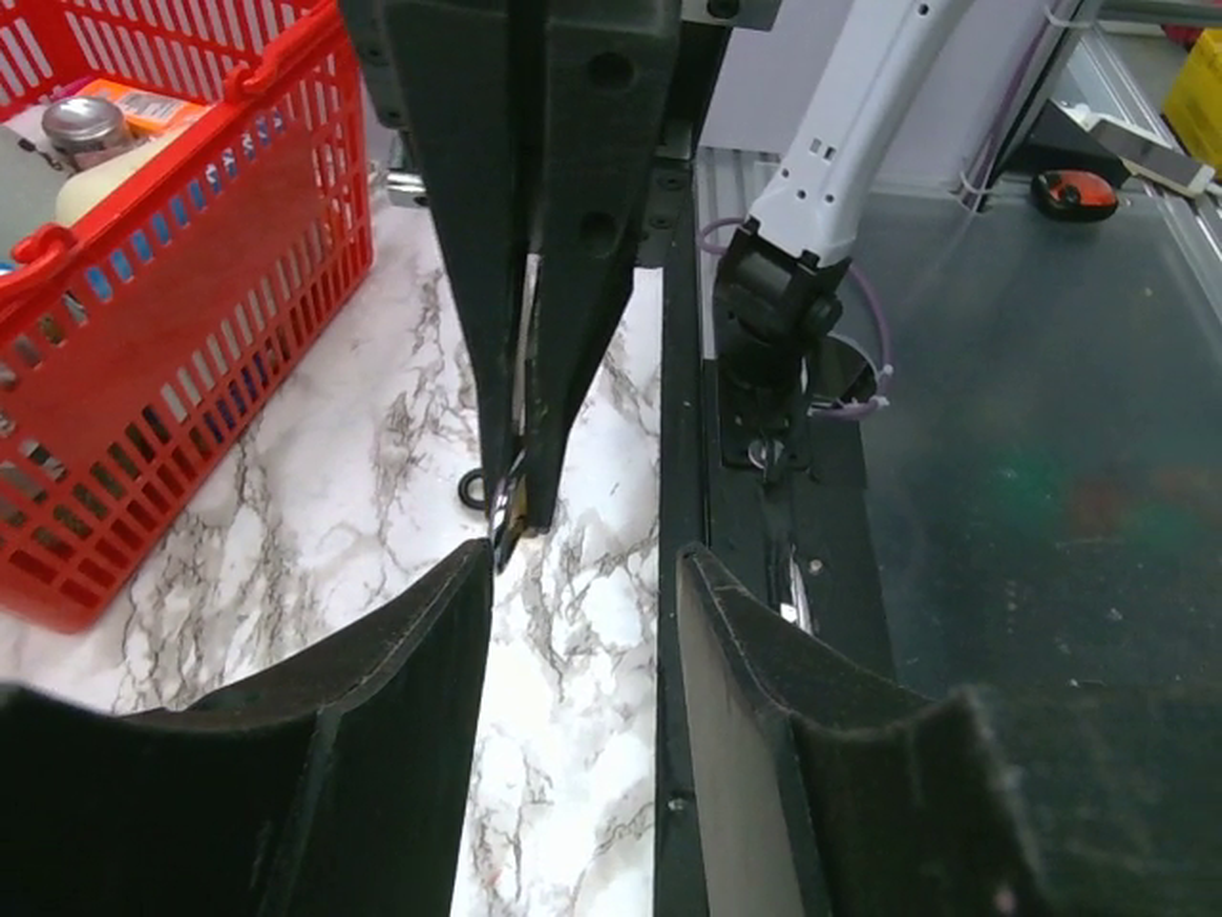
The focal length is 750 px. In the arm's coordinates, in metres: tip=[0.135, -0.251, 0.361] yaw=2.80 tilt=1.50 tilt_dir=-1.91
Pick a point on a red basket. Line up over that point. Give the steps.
Red basket: at (159, 316)
Spot straight below the gripper: (578, 847)
Offset right in the image ≈ -0.247 m
Offset up in the image ≈ 0.244 m
Image right, in the arm's axes = (cos(yaw), sin(yaw)) = (cos(2.80), sin(2.80)) = (-0.942, 0.335)
Image up, in the arm's axes = (-sin(yaw), cos(yaw)) = (-0.335, -0.942)
Move = offset right * image right + offset up * image up = -0.247 * (-0.942, 0.335) + 0.244 * (-0.335, -0.942) = (0.151, -0.313) m
New position = tip + move = (0.135, -0.251) + (0.151, -0.313) = (0.286, -0.564) m
Length of the move = sqrt(0.151^2 + (-0.313)^2) = 0.348 m
Lined up already (within 0.02 m)? 0.348 >= 0.02, so no
